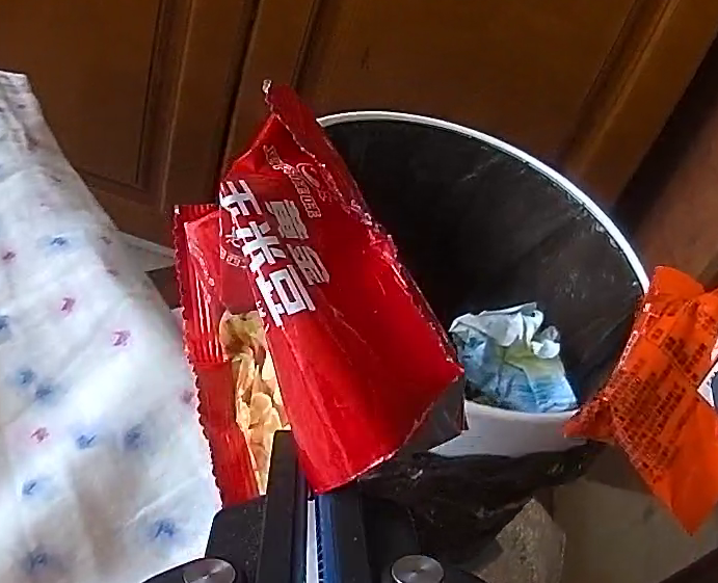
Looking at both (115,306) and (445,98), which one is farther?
(445,98)

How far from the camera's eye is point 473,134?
15.08 inches

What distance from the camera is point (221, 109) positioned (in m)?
0.755

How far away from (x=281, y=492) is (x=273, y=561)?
1.6 centimetres

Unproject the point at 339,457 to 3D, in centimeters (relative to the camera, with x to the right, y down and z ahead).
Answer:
(-0.3, 2.6, 9.9)

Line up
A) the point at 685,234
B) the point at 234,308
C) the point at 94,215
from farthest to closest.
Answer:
the point at 685,234, the point at 94,215, the point at 234,308

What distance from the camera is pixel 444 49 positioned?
0.661 m

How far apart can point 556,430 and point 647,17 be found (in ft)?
1.734

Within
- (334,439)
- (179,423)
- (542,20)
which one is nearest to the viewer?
(334,439)

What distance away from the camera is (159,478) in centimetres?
21.4

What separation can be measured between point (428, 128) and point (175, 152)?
520 mm

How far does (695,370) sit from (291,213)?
0.394ft

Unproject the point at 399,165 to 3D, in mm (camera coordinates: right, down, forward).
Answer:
(25, -77, 392)

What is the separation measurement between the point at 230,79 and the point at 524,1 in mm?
347

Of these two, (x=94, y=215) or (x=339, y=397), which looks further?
(x=94, y=215)

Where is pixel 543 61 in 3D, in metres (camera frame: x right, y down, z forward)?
(0.202, -0.245, 0.649)

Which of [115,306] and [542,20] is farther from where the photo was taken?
[542,20]

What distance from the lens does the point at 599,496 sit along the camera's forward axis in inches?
36.20

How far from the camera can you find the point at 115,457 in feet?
0.702

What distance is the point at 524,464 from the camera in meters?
0.265

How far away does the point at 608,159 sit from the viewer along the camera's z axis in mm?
718

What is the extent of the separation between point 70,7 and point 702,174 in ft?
2.689

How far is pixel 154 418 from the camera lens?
0.227m
